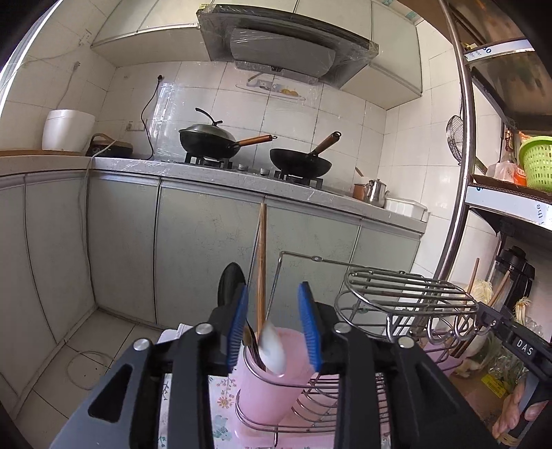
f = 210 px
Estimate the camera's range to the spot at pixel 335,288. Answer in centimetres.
87.0 centimetres

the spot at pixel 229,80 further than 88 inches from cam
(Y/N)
N

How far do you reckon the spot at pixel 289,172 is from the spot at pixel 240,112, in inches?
22.2 inches

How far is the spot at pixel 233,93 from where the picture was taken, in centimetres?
110.5 centimetres

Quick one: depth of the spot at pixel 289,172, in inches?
38.7 inches

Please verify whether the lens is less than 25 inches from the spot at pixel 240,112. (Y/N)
N

